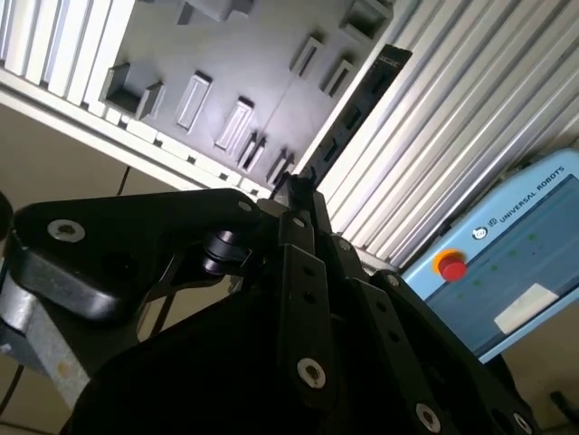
Find the true width of the red button. Round it.
Answer: I'd estimate 1 in.
